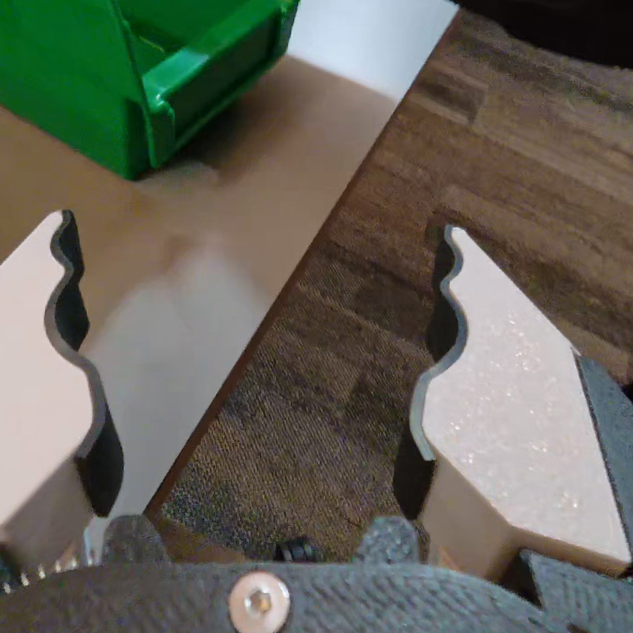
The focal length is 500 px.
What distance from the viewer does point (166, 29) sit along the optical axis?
0.222 m

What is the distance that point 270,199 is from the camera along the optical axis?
207 millimetres

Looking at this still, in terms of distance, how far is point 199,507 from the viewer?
0.823 m

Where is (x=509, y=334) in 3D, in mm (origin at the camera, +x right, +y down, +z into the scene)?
(33, 2, 95)

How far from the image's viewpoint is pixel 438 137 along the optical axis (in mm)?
1399

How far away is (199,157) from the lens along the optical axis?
0.684 feet

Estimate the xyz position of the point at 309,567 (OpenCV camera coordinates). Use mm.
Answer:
(-1, 26, 57)

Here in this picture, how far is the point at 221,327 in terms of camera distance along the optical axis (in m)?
0.175

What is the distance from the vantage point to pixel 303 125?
23.3 centimetres

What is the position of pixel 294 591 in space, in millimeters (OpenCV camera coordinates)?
(-3, 28, 55)

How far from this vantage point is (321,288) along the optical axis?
1.066 meters

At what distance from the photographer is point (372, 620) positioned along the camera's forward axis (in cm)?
5.4
